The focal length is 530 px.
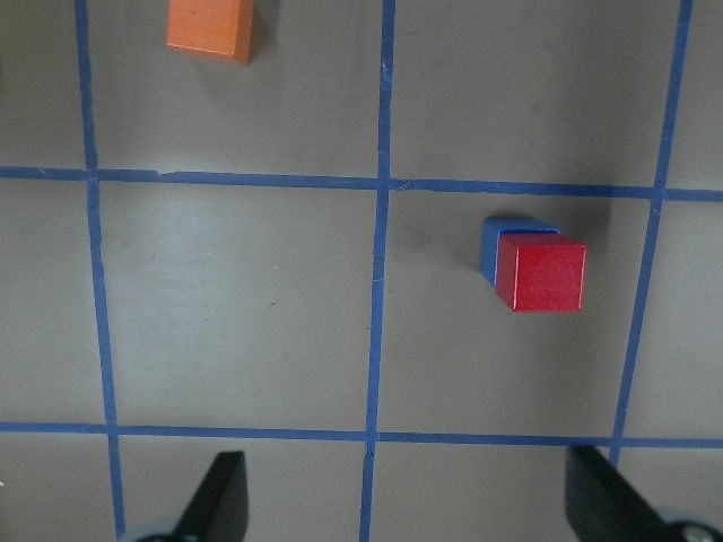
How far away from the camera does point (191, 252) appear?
0.46 metres

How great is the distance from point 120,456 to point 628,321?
19.35 inches

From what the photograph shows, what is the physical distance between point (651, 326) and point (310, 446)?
0.34 metres

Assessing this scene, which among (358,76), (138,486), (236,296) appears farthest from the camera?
(138,486)

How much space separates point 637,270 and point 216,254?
37.1cm

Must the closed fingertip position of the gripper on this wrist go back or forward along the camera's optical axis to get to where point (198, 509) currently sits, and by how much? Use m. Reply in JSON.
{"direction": "back", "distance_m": 0.045}

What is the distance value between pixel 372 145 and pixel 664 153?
9.72 inches

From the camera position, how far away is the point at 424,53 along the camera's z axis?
0.42 meters

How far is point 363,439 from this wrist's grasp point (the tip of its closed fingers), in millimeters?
355

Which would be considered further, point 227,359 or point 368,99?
point 227,359

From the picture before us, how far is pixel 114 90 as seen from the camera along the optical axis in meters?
0.42

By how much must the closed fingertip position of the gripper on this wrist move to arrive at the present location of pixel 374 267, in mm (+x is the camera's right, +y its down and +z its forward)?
(-2, -61, 301)

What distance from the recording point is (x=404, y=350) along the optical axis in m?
0.48

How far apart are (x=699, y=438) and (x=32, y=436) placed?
0.64 metres

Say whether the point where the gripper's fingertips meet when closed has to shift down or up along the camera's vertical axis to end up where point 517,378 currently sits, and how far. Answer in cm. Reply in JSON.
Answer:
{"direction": "down", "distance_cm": 4.2}

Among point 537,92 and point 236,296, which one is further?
point 236,296

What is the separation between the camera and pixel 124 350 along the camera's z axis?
477 mm

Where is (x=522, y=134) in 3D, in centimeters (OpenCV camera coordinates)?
(13.2, -11.3, 43.7)

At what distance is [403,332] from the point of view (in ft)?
1.56

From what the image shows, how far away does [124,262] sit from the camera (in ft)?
1.50

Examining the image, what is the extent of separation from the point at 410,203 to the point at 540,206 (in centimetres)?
11.2

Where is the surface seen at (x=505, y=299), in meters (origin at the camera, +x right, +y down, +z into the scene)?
(0.104, 0.021, 0.387)

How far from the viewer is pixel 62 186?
44.2 cm

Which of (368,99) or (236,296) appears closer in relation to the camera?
(368,99)

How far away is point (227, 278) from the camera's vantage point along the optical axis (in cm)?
46.2

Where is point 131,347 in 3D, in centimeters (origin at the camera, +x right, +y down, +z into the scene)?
(-21.0, 6.9, 47.6)

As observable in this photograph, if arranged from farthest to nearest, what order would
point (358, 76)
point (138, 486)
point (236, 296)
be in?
point (138, 486) > point (236, 296) > point (358, 76)
